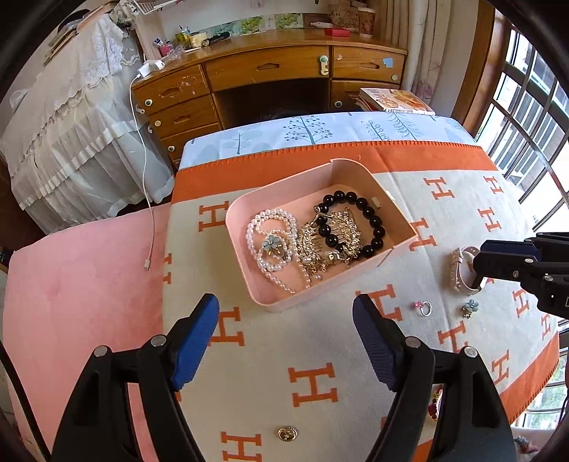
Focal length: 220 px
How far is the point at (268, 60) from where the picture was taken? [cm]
62.7
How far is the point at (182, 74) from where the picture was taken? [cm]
61.3
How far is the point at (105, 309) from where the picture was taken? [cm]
37.3
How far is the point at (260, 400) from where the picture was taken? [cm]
18.3
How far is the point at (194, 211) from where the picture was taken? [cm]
29.8
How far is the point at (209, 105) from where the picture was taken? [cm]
78.3
